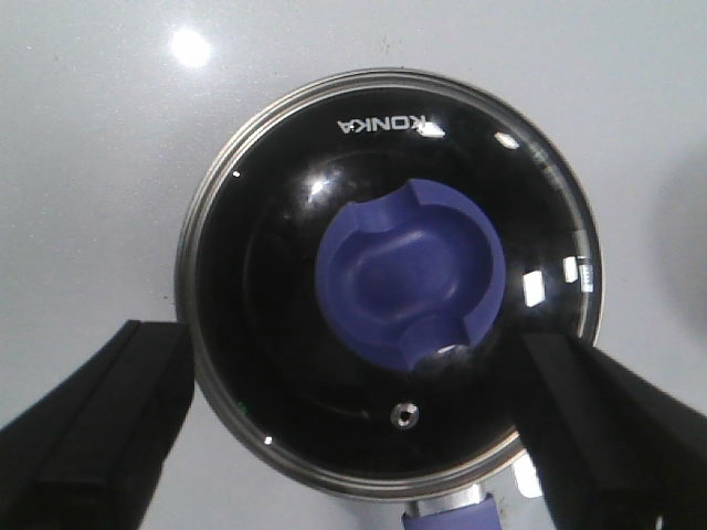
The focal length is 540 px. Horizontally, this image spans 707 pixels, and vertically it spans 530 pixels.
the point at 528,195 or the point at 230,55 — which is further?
the point at 230,55

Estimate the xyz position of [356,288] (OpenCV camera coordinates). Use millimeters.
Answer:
(1, 15, 172)

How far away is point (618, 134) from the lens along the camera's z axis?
32.1cm

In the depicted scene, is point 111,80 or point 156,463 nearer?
point 156,463

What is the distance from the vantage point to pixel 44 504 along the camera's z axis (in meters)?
0.066

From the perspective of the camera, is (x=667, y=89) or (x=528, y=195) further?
(x=667, y=89)

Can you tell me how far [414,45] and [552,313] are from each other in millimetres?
181

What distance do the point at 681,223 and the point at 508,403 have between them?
0.874 feet

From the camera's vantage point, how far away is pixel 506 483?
0.984 feet

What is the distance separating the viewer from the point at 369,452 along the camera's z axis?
0.700ft

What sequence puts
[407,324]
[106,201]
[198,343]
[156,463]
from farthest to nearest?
[106,201] → [198,343] → [407,324] → [156,463]

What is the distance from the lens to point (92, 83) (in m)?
0.313

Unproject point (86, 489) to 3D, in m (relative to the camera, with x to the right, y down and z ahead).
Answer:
(-0.032, 0.030, 0.066)

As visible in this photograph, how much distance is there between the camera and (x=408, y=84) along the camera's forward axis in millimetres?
229

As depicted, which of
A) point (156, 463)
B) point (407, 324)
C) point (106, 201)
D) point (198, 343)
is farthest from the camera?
point (106, 201)

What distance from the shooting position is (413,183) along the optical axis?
0.179 metres

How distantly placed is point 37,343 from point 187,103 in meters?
0.157

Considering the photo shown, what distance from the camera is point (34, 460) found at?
0.069m

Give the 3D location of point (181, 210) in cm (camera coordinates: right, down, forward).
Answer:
(-9.8, -1.7, 30.8)

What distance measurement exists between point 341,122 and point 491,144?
6.2 cm

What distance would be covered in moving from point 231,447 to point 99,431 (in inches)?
9.54

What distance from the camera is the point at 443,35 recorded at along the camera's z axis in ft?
1.054
